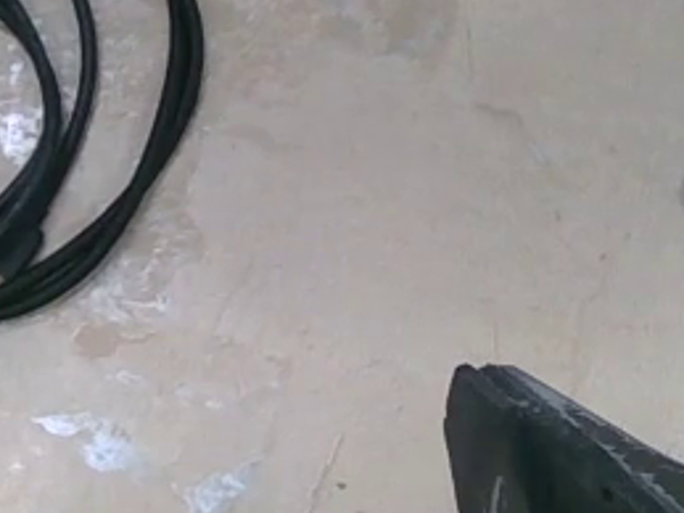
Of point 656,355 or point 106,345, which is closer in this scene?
point 106,345

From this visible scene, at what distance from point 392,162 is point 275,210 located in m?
0.044

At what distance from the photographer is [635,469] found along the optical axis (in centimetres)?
11.3

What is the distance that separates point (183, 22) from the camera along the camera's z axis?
1.273 feet

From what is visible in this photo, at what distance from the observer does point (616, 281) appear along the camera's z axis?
0.403 metres

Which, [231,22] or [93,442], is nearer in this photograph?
[93,442]

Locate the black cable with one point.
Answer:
(196,67)

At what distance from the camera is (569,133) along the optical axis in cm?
41.1

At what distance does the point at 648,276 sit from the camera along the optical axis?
40.5cm

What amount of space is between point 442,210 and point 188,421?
113 millimetres

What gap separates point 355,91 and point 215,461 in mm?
136

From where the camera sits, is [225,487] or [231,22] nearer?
[225,487]

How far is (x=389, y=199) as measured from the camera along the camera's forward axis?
396 millimetres

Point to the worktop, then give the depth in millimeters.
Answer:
(381, 241), 392 millimeters

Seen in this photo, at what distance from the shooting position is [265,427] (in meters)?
0.374

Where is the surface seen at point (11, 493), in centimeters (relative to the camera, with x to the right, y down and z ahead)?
(-10.6, 7.6, 35.7)

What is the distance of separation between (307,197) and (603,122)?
10.9cm

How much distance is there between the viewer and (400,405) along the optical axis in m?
0.383

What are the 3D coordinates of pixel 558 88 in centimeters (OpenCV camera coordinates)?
(7.5, -6.0, 41.3)
